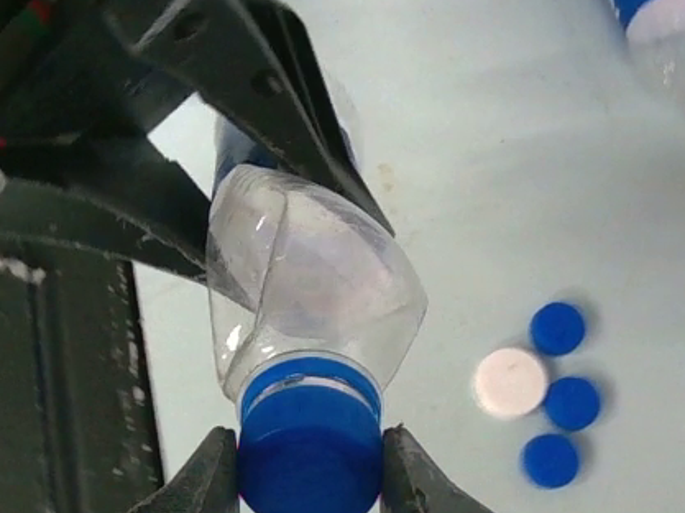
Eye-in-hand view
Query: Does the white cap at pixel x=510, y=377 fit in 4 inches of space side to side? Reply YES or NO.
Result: YES
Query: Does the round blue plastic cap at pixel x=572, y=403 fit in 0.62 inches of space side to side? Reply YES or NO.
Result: NO
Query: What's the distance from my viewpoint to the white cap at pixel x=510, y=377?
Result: 15.5 inches
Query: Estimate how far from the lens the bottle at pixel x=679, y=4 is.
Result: 15.7 inches
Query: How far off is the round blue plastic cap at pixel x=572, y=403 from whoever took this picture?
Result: 15.4 inches
